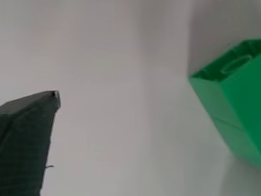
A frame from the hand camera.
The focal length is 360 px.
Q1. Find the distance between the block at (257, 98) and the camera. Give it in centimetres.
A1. 12 cm.

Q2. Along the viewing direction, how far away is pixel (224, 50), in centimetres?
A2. 15 cm.

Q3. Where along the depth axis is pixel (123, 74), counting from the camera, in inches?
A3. 6 in.

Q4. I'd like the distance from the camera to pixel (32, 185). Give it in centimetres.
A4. 9 cm.

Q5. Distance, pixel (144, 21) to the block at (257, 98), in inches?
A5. 2 in.

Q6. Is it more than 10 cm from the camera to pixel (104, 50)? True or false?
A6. True.

